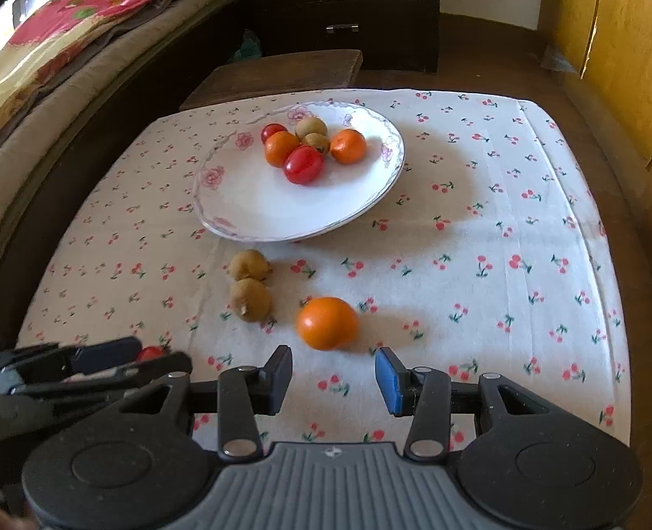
I need the actual distance from the plate near (262, 210) to the small table near (522, 248), not the on-screen one. Roughly is fine.
=> 0.21 m.
Camera-to-point at (338, 391) range? Roughly is fine.
=> 0.18 m.
How far apart are the orange near (327, 323) and the wooden stool near (279, 71) in real space, point to point? Roughly is fine.
=> 0.43 m.
depth of the wooden stool near (279, 71)
Roughly is fine.
=> 0.43 m.
In this picture, how far from the camera is the plate near (262, 210)? Roughly is fine.
=> 0.27 m.
Farther one, the orange near (327, 323) or the small table near (522, 248)?
=> The small table.
